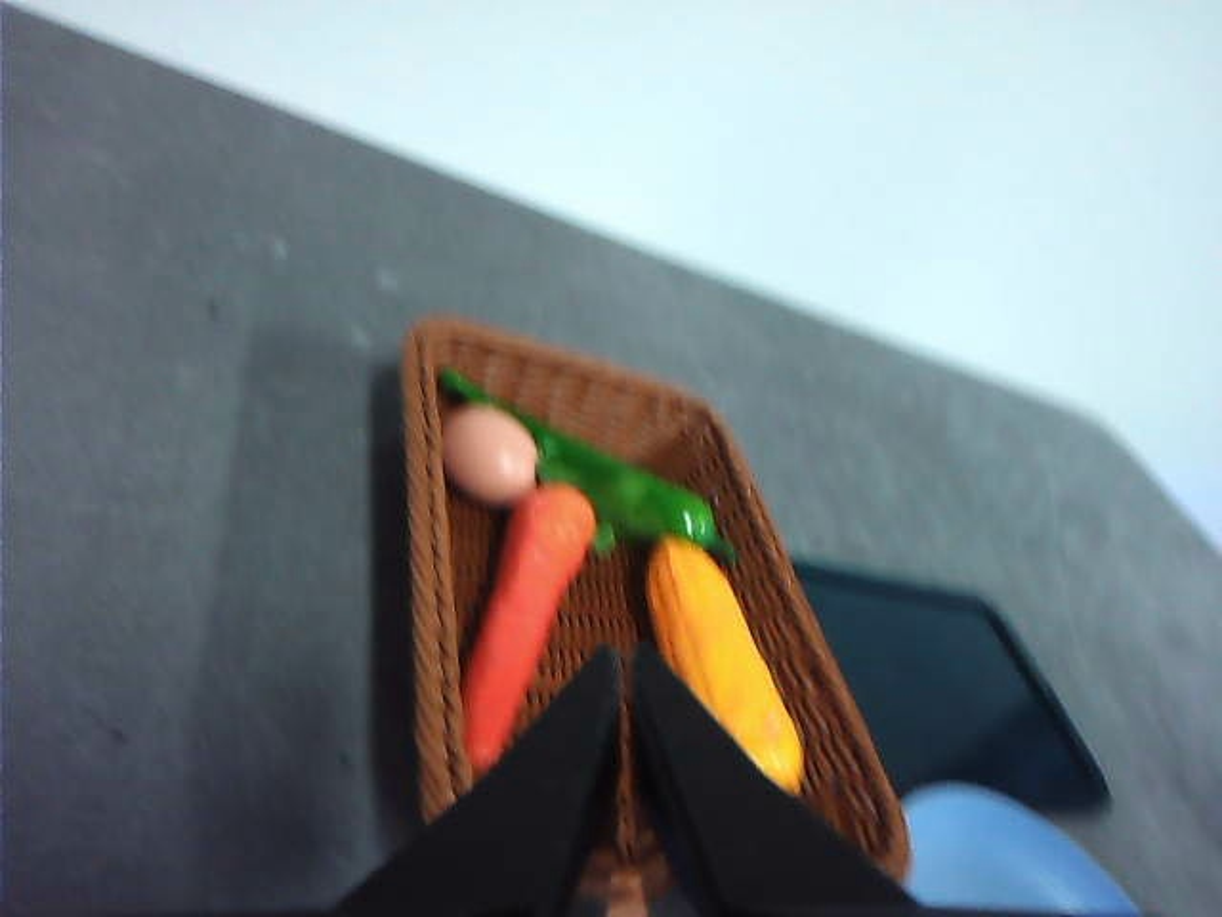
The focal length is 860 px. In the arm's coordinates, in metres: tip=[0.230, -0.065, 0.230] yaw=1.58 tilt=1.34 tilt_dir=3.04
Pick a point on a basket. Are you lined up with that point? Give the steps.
Basket: at (438, 629)
Spot straight below the gripper: below the picture
Offset right in the picture ≈ -0.004 m
Offset up in the picture ≈ 0.128 m
Picture right, in the arm's axes = (cos(yaw), sin(yaw)) = (cos(1.58), sin(1.58)) = (-0.009, 1.000)
Picture up, in the arm's axes = (-sin(yaw), cos(yaw)) = (-1.000, -0.009)
Move = offset right × picture right + offset up × picture up = -0.004 × (-0.009, 1.000) + 0.128 × (-1.000, -0.009) = (-0.128, -0.005) m
Goal = tip + move = (0.230, -0.065) + (-0.128, -0.005) = (0.102, -0.070) m
Distance to move = √((-0.128)² + (-0.005)²) = 0.128 m
Lined up (within 0.02 m)? 0.128 ≥ 0.02, so no
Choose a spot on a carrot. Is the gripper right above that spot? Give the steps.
Carrot: at (522, 595)
Spot straight below the gripper: below the picture
Offset right in the picture ≈ 0.030 m
Offset up in the picture ≈ 0.178 m
Picture right, in the arm's axes = (cos(yaw), sin(yaw)) = (cos(1.58), sin(1.58)) = (-0.009, 1.000)
Picture up, in the arm's axes = (-sin(yaw), cos(yaw)) = (-1.000, -0.009)
Move = offset right × picture right + offset up × picture up = 0.030 × (-0.009, 1.000) + 0.178 × (-1.000, -0.009) = (-0.178, 0.028) m
Goal = tip + move = (0.230, -0.065) + (-0.178, 0.028) = (0.052, -0.037) m
Distance to move = √((-0.178)² + 0.028²) = 0.180 m
Lined up (within 0.02 m)? 0.180 ≥ 0.02, so no
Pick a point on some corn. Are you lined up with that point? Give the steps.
Corn: at (722, 656)
Spot straight below the gripper: below the picture
Offset right in the picture ≈ 0.119 m
Offset up in the picture ≈ 0.172 m
Picture right, in the arm's axes = (cos(yaw), sin(yaw)) = (cos(1.58), sin(1.58)) = (-0.009, 1.000)
Picture up, in the arm's axes = (-sin(yaw), cos(yaw)) = (-1.000, -0.009)
Move = offset right × picture right + offset up × picture up = 0.119 × (-0.009, 1.000) + 0.172 × (-1.000, -0.009) = (-0.173, 0.117) m
Goal = tip + move = (0.230, -0.065) + (-0.173, 0.117) = (0.057, 0.052) m
Distance to move = √((-0.173)² + 0.117²) = 0.209 m
Lined up (within 0.02 m)? 0.209 ≥ 0.02, so no
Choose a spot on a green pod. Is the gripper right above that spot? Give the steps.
Green pod: at (611, 488)
Spot straight below the gripper: below the picture
Offset right in the picture ≈ 0.066 m
Offset up in the picture ≈ 0.263 m
Picture right, in the arm's axes = (cos(yaw), sin(yaw)) = (cos(1.58), sin(1.58)) = (-0.009, 1.000)
Picture up, in the arm's axes = (-sin(yaw), cos(yaw)) = (-1.000, -0.009)
Move = offset right × picture right + offset up × picture up = 0.066 × (-0.009, 1.000) + 0.263 × (-1.000, -0.009) = (-0.264, 0.064) m
Goal = tip + move = (0.230, -0.065) + (-0.264, 0.064) = (-0.034, -0.001) m
Distance to move = √((-0.264)² + 0.064²) = 0.272 m
Lined up (within 0.02 m)? 0.272 ≥ 0.02, so no
